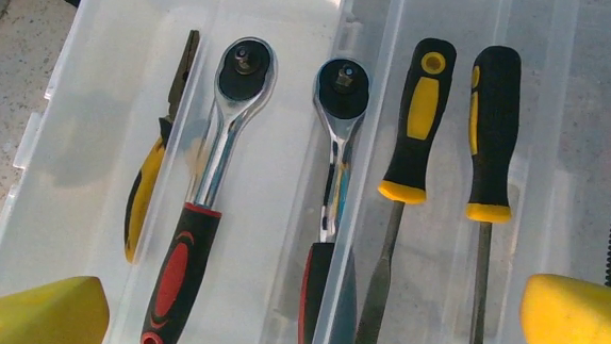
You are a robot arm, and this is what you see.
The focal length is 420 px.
| vertical aim offset for the black-and-yellow screwdriver at pixel 497,68, gripper frame (centimetres; count up as positive) | +3.2 |
| gripper lateral delta to the black-and-yellow screwdriver at pixel 497,68 (centimetres; positive means left) | -6.5 |
| remaining stroke from the gripper tips to the black-and-yellow screwdriver at pixel 497,68 (centimetres) | 7.3 |
